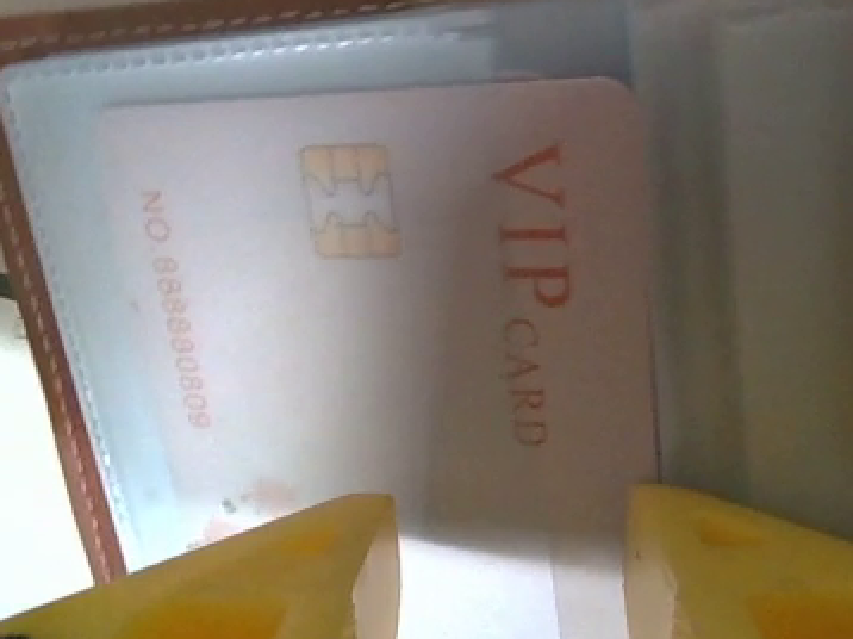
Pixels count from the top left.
I'm trying to aim at the VIP card near (444,304) — tell me the sideways and up/down shift.
Left 0.01 meters, up 0.02 meters.

What is the projected distance from the fingertips to the VIP card near (444,304) along the approach direction?
0.01 meters.

